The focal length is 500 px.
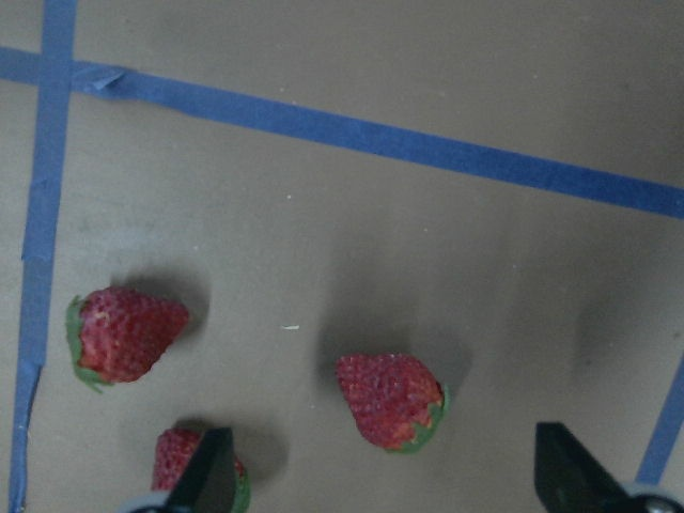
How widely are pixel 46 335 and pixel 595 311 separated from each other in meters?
0.198

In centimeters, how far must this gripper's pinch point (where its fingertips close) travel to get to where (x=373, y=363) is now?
2.3

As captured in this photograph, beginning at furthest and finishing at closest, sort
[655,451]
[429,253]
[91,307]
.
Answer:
[655,451]
[429,253]
[91,307]

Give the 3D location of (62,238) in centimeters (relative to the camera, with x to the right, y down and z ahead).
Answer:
(-9.6, -0.6, 17.0)

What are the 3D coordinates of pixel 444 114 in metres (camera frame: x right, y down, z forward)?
(0.033, -0.046, 0.161)

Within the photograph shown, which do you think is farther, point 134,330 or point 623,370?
point 623,370

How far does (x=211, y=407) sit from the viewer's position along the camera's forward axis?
186 mm

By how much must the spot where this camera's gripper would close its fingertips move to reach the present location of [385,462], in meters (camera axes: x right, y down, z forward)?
(0.004, 0.022, 0.033)

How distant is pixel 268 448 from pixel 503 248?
0.115 metres

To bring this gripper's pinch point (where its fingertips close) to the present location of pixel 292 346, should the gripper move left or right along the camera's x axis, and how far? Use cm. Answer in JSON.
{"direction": "left", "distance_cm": 3.1}

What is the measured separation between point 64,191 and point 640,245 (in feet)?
0.649

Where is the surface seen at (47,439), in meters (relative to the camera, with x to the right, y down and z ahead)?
(-0.113, 0.070, 0.189)

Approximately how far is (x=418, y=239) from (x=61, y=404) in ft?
0.478

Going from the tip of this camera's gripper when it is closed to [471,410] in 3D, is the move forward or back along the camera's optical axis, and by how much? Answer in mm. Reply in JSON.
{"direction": "forward", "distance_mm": 28}

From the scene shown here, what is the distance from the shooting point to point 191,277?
174 mm

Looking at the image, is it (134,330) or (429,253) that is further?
(429,253)

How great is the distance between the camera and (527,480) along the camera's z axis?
19.6 cm

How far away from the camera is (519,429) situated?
0.624 feet

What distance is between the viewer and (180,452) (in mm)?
172

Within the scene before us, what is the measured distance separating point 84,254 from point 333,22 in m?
0.114

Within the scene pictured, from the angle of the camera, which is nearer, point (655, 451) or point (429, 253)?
point (429, 253)

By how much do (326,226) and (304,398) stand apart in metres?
0.066

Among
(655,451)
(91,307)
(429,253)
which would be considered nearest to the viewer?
(91,307)

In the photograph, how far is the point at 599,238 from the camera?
0.172m

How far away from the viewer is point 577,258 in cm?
17.4

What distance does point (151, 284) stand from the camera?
17.4 cm

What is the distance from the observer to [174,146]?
16.3 cm
